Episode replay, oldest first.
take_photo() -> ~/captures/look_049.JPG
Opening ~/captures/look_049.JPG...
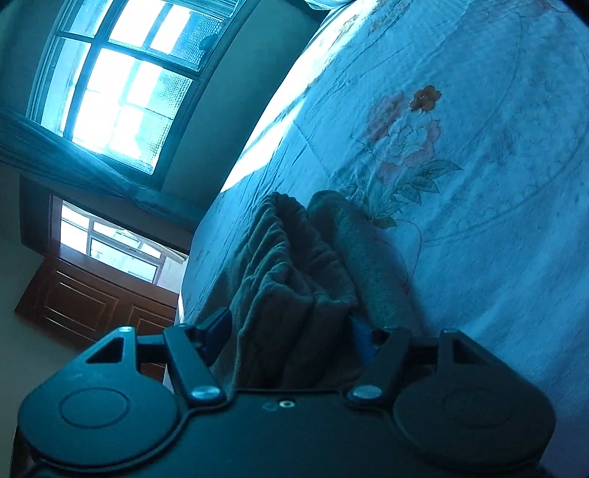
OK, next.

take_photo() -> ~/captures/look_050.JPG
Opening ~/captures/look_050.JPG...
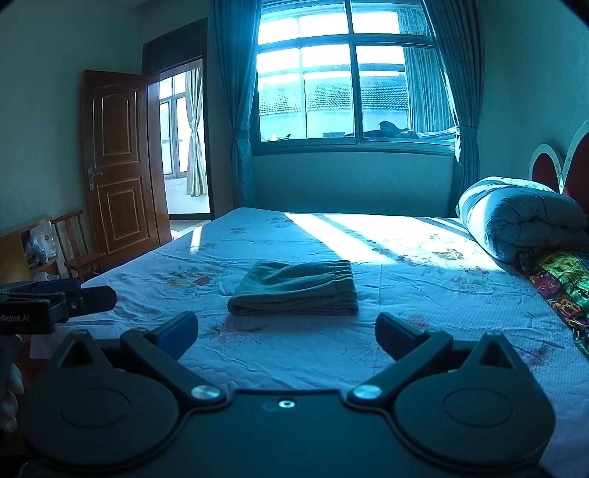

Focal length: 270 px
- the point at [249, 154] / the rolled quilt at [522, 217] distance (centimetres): 187
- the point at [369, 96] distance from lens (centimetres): 196
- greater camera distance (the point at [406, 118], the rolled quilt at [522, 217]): point at [406, 118]
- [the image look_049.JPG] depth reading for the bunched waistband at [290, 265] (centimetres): 15
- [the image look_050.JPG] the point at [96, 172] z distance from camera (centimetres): 187
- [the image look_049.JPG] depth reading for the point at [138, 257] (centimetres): 398
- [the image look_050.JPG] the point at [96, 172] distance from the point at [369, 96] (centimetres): 241
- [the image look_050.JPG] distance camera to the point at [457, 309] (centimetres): 56
